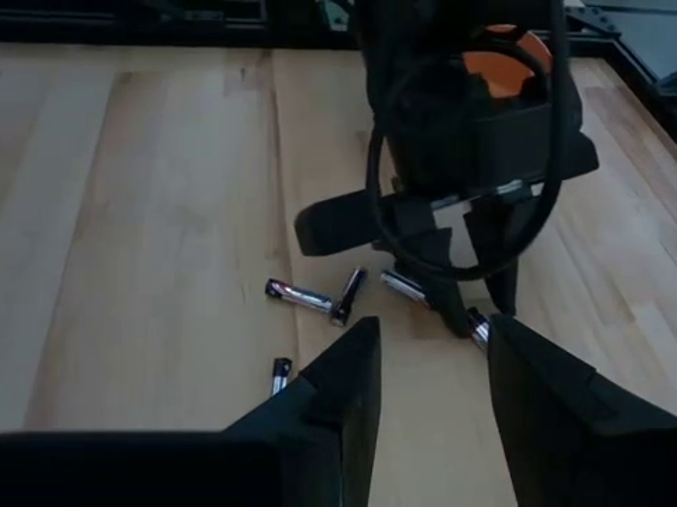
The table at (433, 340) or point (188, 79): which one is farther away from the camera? point (188, 79)
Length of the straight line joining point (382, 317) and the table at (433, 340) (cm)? 3.5 cm
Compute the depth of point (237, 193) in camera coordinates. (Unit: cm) 34.7 cm
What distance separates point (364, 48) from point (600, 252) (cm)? 23.2 cm
